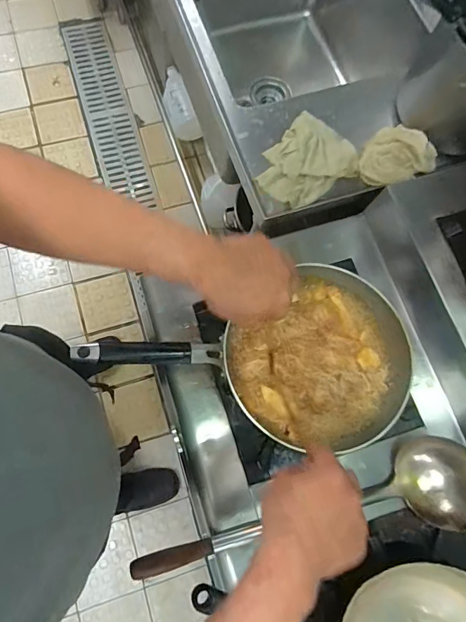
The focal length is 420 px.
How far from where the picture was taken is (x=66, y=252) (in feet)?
1.33

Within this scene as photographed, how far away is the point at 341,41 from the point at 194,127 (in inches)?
24.95

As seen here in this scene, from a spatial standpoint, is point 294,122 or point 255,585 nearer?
point 255,585

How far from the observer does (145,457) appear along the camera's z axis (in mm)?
1542

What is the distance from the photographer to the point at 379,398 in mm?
717

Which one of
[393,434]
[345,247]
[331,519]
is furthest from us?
[345,247]

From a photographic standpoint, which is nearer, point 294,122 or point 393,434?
point 393,434

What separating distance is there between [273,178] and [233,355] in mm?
355

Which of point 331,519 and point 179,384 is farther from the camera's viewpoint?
point 179,384

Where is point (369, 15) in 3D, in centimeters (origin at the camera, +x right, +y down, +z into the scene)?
(46.3, -103.5, 147.9)

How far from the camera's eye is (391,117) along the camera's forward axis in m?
0.91

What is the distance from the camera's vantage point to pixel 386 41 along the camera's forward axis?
1.56 meters

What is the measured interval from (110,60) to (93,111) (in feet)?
1.08

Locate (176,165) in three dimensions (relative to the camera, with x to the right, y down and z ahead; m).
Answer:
(-0.286, -0.709, 1.992)

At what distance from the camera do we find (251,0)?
133.8 cm

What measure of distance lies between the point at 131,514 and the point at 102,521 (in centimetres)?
122.4

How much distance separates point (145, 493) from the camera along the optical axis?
1512 millimetres

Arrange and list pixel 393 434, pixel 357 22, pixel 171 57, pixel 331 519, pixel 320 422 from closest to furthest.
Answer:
pixel 331 519, pixel 320 422, pixel 393 434, pixel 357 22, pixel 171 57

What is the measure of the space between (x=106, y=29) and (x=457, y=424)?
248.1 cm

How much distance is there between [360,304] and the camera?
2.429ft

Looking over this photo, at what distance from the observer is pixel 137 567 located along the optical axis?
64.1cm

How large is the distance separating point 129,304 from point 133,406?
409mm

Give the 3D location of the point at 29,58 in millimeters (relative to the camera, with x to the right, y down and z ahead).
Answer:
(-1141, -1406, 2167)
